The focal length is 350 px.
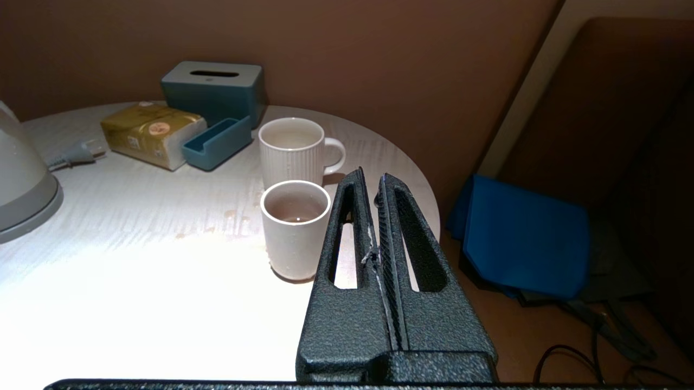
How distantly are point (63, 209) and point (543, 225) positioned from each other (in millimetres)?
922

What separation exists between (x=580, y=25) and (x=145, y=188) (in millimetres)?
833

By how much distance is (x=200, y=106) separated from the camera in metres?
0.651

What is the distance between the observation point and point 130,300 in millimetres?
386

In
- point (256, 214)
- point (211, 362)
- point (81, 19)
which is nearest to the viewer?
point (211, 362)

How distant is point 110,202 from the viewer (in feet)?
1.657

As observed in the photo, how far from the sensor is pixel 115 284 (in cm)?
40.1

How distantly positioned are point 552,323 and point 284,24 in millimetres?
836

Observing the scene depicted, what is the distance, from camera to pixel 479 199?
0.806 m

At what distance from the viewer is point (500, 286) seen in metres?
0.767

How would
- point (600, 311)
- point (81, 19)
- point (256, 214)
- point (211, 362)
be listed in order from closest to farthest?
1. point (211, 362)
2. point (256, 214)
3. point (81, 19)
4. point (600, 311)

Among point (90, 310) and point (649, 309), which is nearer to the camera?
point (90, 310)

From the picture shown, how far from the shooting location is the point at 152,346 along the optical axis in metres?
0.347

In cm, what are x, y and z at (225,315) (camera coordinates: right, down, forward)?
(-13.4, 13.1, 37.8)

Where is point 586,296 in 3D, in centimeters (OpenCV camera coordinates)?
(54.4, 23.1, 78.4)

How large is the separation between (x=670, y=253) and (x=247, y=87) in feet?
3.094

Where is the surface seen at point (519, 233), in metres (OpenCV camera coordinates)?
(0.394, 0.088, 0.795)

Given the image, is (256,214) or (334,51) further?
(334,51)

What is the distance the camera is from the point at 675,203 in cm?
72.8

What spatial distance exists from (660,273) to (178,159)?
102.5cm

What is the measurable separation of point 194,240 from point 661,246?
37.33 inches

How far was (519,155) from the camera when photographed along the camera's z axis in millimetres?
839

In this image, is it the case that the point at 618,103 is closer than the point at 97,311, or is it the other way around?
the point at 97,311
